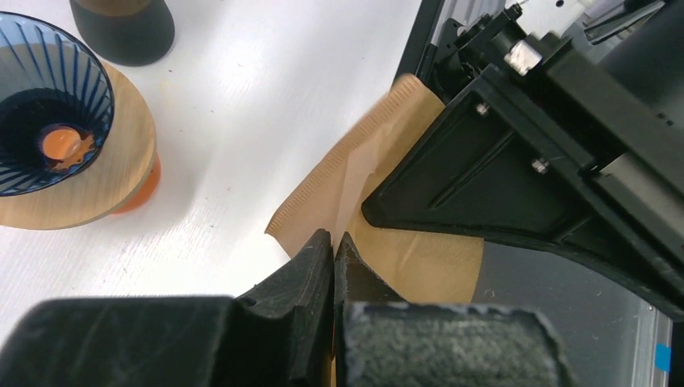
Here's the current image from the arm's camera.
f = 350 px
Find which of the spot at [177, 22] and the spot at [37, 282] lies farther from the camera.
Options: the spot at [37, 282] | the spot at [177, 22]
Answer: the spot at [177, 22]
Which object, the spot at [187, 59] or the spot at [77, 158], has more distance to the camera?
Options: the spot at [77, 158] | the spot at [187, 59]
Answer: the spot at [187, 59]
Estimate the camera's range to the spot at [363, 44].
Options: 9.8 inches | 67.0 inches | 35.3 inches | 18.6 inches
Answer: 18.6 inches
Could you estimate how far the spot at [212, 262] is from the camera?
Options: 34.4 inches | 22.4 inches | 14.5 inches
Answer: 14.5 inches
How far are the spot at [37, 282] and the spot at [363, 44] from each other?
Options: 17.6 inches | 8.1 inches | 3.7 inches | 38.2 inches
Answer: 17.6 inches
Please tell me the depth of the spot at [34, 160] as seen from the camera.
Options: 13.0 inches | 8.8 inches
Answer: 8.8 inches
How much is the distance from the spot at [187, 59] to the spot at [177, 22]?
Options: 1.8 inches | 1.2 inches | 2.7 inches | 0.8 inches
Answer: 1.8 inches
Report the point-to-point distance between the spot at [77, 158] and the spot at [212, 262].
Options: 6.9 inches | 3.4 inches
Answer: 6.9 inches
